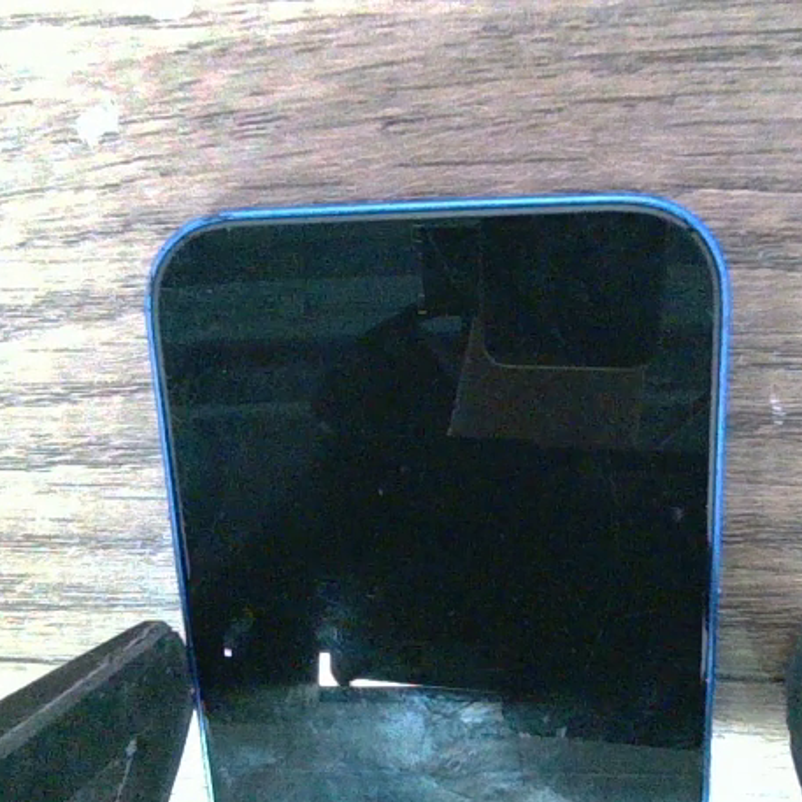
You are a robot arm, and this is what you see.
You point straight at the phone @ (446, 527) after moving 1 cm left and 2 cm up.
